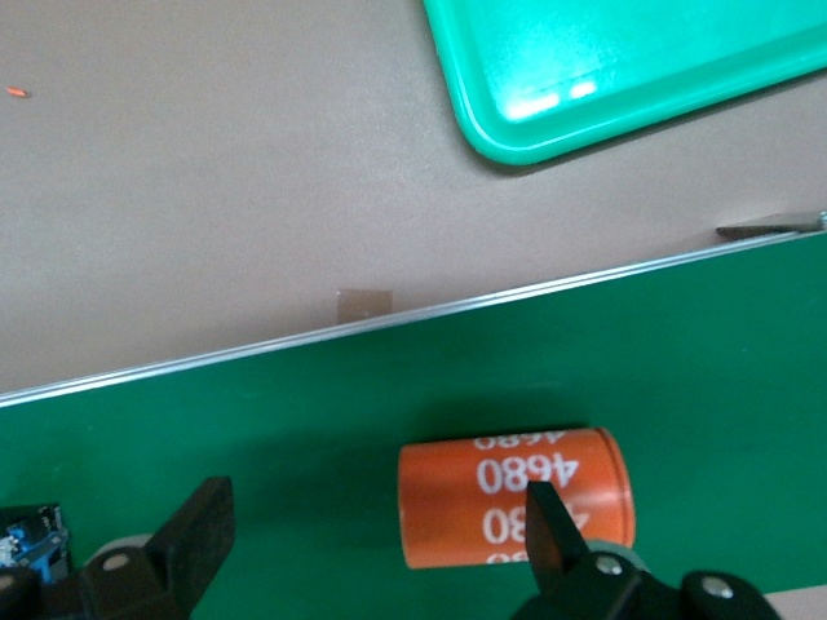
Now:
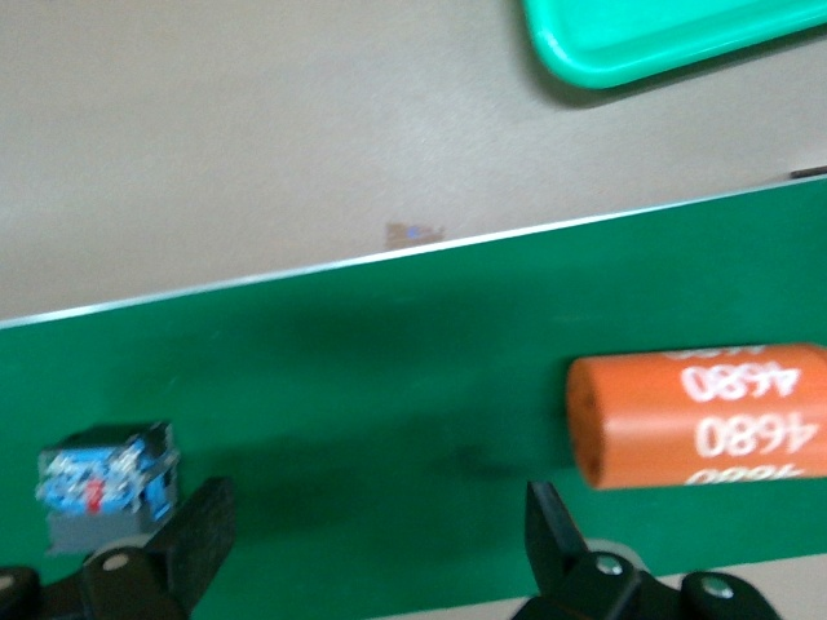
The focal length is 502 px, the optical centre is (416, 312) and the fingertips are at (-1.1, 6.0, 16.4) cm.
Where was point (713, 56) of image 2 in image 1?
[631, 130]
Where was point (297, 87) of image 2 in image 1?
[250, 167]
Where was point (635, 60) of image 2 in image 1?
[555, 137]
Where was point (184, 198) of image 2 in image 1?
[152, 271]
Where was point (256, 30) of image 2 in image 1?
[210, 117]
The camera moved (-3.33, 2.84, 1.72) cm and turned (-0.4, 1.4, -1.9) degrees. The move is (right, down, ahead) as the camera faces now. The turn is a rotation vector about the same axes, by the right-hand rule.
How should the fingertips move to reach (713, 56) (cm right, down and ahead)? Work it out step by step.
In image 1: (631, 130)
Lens distortion: small
Without the rotation = (631, 130) rotated by (0.4, -1.4, 1.9) degrees = (623, 135)
Parallax in x = 623 − 713 = -90 px
Pixels from centre = 623 − 416 = 207 px
Depth = (focal length × move right − pixels from centre × move ahead) / parallax = (502 × (-3.33) − 207 × 1.72) / (-90) = (-1671.66 − 356.04) / (-90) = -2027.7 / (-90) = 22.5 cm
Right of the camera ≈ 13.5 cm
Down from the camera ≈ -11.6 cm
Offset = (right, down, depth) − fingertips = (13.5, -11.6, 22.5) − (-1.1, 6.0, 16.4) = (14.6, -17.6, 6.1) cm
Would the fingertips close on that exact spot? no
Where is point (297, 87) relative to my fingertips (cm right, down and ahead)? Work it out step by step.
In image 1: (250, 167)
Lens distortion: small
Without the rotation = (250, 167) rotated by (0.4, -1.4, 1.9) degrees = (241, 156)
Parallax in y = 156 − 87 = 69 px
Pixels from centre = 156 − 312 = -156 px
Depth = (focal length × move down − pixels from centre × move ahead) / parallax = (502 × 2.84 − (-156) × 1.72) / 69 = (1425.68 − (-268.32)) / 69 = 1694 / 69 = 24.6 cm
Right of the camera = (x − centre x) × depth / focal length = (297 − 416) × 24.6 / 502 = -5.8 cm
Down from the camera = (y − centre y) × depth / focal length = (87 − 312) × 24.6 / 502 = -11.0 cm
Offset = (right, down, depth) − fingertips = (-5.8, -11.0, 24.6) − (-1.1, 6.0, 16.4) = (-4.7, -17.0, 8.2) cm
Would the fingertips close on that exact spot? no
